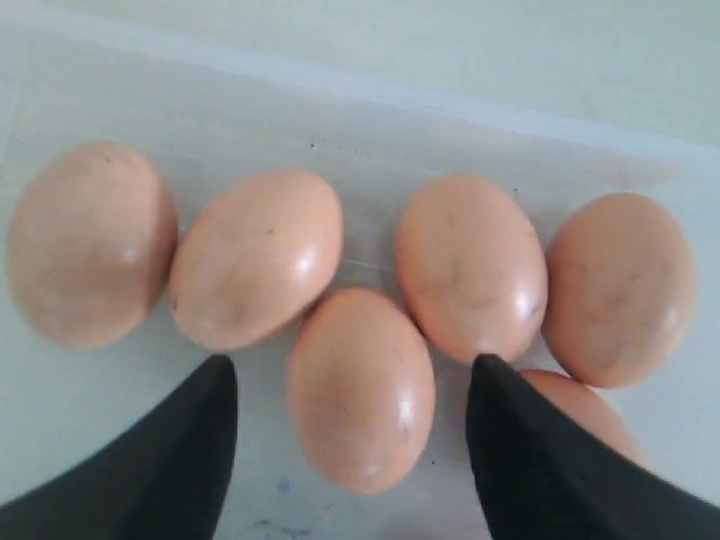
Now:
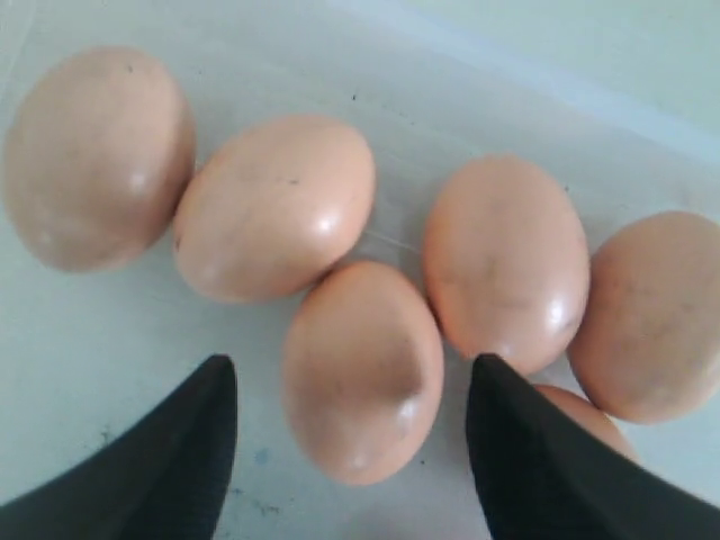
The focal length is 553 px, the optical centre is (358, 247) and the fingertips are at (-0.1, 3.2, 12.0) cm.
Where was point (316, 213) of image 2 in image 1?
[295, 254]
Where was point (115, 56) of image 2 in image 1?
[93, 151]
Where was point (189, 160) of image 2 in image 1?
[173, 229]
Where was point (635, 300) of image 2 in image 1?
[589, 279]
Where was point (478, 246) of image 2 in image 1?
[443, 258]
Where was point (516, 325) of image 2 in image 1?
[490, 320]
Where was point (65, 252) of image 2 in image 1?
[72, 331]
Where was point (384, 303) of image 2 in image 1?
[369, 323]
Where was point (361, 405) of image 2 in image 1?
[364, 420]
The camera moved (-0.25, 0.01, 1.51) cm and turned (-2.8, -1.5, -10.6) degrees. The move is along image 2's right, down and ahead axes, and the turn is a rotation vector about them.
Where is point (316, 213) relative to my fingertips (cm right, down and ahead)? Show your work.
In image 1: (295, 254)
Lens distortion: small
Corrected for the turn = (295, 254) rotated by (2.8, 1.5, 10.6) degrees = (312, 217)
Shift in x = 312 - 316 = -4 px, too small to triangulate
Depth ≈ 13.1 cm
Right of the camera = (x - centre x) · depth / focal length = (316 - 358) · 13.1 / 553 = -1.0 cm
Down from the camera = (y - centre y) · depth / focal length = (213 - 247) · 13.1 / 553 = -0.8 cm
From the fingertips = (right, down, depth) - fingertips = (-1.0, -0.8, 13.1) - (-0.1, 3.2, 12.0) = (-0.9, -4.0, 1.1) cm
Would the fingertips close on that exact spot? no
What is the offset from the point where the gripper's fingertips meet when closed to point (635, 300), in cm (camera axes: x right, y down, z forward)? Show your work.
In image 1: (589, 279)
Lens distortion: small
Corrected for the turn = (589, 279) rotated by (2.8, 1.5, 10.6) degrees = (598, 296)
Shift in x = 598 - 635 = -37 px
Pixels from centre = 598 - 358 = 240 px
Depth = (focal length · move right - pixels from centre · move ahead) / shift = (553 · (-0.25) - 240 · 1.51) / (-37) = (-138.25 - 362.4) / (-37) = -500.65 / (-37) = 13.5 cm
Right of the camera = (x - centre x) · depth / focal length = (635 - 358) · 13.5 / 553 = 6.8 cm
Down from the camera = (y - centre y) · depth / focal length = (300 - 247) · 13.5 / 553 = 1.3 cm
From the fingertips = (right, down, depth) - fingertips = (6.8, 1.3, 13.5) - (-0.1, 3.2, 12.0) = (6.9, -1.9, 1.5) cm
Would the fingertips close on that exact spot? no
